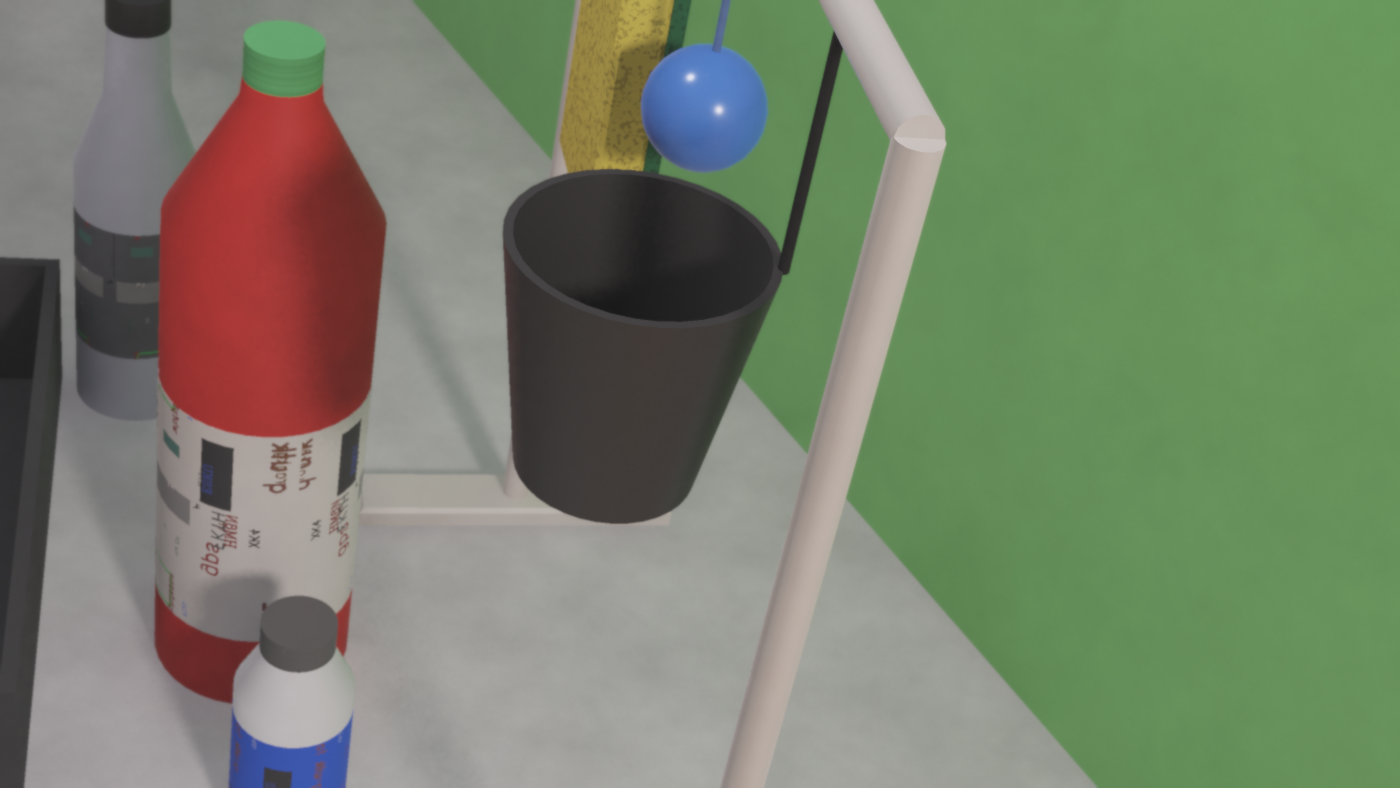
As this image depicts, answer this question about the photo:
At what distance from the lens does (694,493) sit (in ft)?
3.520

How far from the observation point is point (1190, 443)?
854 mm

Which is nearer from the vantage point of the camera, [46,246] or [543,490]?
[543,490]

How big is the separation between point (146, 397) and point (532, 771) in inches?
11.85

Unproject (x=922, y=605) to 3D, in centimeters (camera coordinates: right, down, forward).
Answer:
(11.4, 10.9, 103.3)

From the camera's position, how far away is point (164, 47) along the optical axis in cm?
93.9

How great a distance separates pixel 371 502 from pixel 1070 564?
0.345 meters

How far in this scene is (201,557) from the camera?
851 millimetres

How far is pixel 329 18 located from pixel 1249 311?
0.814 metres

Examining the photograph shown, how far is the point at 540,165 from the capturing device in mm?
1313

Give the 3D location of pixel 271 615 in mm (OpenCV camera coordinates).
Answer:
(-168, 87, 789)

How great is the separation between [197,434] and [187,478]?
2.7 centimetres

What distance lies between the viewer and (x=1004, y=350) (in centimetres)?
95.0

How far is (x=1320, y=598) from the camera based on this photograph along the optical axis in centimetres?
80.6

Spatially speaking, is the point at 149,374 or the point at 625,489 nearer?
the point at 625,489

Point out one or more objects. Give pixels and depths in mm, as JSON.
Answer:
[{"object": "bottle", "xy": [293, 702], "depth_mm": 788}]

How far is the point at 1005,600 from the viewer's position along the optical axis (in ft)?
3.234

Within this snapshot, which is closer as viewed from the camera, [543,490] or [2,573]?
[543,490]
